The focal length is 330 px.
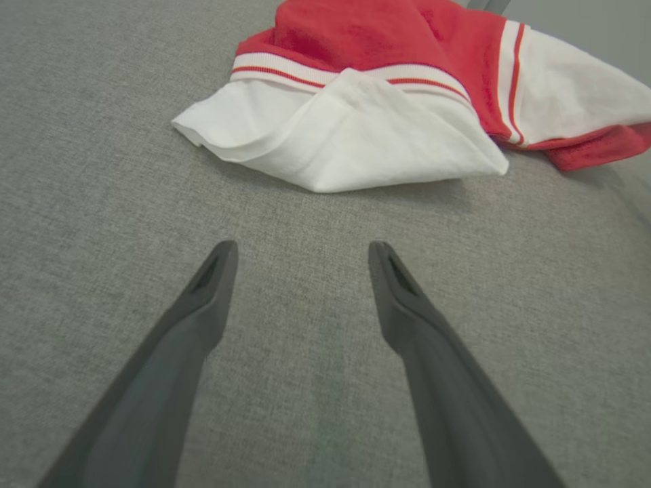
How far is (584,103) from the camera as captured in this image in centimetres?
21.5

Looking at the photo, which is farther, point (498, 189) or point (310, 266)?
point (498, 189)

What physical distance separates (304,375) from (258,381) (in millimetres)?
16

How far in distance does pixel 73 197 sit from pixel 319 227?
0.10m

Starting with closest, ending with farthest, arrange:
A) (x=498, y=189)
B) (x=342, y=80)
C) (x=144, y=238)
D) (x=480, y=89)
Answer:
(x=144, y=238) < (x=342, y=80) < (x=498, y=189) < (x=480, y=89)

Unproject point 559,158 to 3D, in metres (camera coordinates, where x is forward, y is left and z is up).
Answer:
(0.222, -0.150, 0.055)

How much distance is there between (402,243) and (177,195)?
10.2 centimetres

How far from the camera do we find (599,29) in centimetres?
62.2

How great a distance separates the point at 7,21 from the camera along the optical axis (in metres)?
0.16

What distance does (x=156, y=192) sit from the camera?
132 millimetres

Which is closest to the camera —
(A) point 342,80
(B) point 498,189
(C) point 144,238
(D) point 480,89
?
(C) point 144,238

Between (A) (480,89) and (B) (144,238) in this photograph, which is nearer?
(B) (144,238)

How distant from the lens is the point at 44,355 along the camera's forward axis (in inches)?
3.87

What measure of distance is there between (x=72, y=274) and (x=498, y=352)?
0.17 metres

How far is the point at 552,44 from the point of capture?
22.3cm

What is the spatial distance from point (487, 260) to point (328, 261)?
8.0 cm

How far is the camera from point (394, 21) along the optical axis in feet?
0.58

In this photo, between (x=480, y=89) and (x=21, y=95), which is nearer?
(x=21, y=95)

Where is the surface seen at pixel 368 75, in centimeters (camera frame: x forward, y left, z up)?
(16.3, -2.1, 8.3)

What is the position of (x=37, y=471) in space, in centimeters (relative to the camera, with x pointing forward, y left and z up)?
(8.8, 8.5, -6.9)

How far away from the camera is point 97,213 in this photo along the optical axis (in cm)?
12.1

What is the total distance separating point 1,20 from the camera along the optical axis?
159 mm

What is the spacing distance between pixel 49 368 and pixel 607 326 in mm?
235
